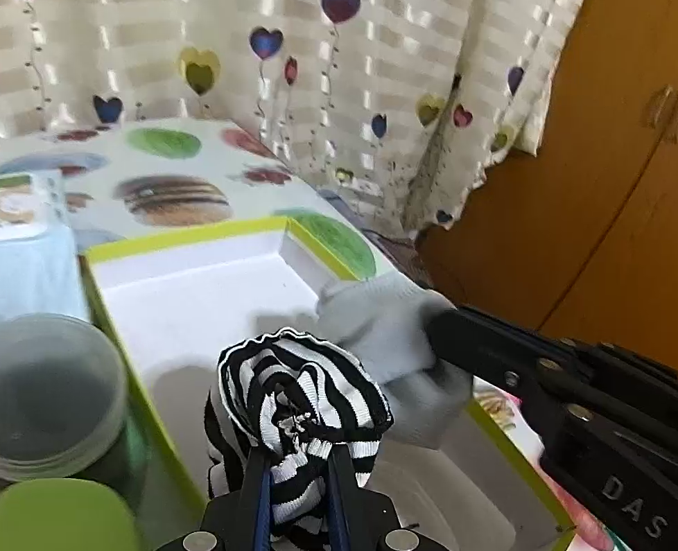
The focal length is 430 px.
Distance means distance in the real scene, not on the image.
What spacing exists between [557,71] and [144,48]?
79.4cm

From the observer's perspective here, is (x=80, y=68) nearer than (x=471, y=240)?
Yes

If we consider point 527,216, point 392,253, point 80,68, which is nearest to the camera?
point 80,68

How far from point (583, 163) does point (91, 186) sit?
2.852ft

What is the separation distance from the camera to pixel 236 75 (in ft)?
1.784

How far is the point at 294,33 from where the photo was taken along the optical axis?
22.42 inches

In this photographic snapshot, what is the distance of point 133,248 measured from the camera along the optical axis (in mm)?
239

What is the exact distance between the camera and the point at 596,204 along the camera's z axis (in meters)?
0.767

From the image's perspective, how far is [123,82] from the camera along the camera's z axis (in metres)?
0.474

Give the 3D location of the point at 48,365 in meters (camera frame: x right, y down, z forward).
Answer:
(-0.105, 0.029, 0.127)

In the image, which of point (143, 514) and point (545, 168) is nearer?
point (143, 514)

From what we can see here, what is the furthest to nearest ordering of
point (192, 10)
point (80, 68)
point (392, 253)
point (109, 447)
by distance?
1. point (392, 253)
2. point (192, 10)
3. point (80, 68)
4. point (109, 447)

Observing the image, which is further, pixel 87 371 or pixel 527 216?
pixel 527 216

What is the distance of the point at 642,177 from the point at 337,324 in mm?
823

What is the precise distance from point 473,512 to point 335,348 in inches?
4.54

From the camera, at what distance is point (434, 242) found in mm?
1068

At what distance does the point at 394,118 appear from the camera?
78.0cm

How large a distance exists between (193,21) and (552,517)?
2.100 feet

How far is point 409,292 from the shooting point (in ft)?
0.544

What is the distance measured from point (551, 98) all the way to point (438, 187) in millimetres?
342

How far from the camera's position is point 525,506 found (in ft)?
0.629

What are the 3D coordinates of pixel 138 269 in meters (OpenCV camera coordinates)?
(-0.124, -0.007, 0.247)

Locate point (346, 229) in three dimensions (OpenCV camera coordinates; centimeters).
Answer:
(0.7, -4.4, 40.1)
